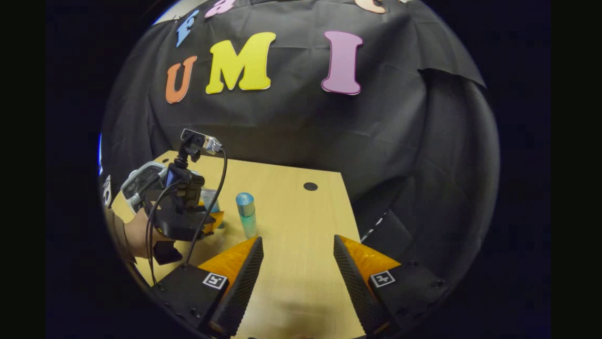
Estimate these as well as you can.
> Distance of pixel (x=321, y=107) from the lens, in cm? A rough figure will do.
I'd say 63 centimetres.
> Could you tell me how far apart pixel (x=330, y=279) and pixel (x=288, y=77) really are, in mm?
Somewhere around 768 millimetres.
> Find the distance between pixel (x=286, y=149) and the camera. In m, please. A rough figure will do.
Pixel (x=286, y=149) sits about 0.75 metres away.
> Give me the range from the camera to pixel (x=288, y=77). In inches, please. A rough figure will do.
Depth: 22 inches.
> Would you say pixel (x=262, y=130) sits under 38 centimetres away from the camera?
no
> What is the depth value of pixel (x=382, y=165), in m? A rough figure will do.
It's about 0.76 metres away.
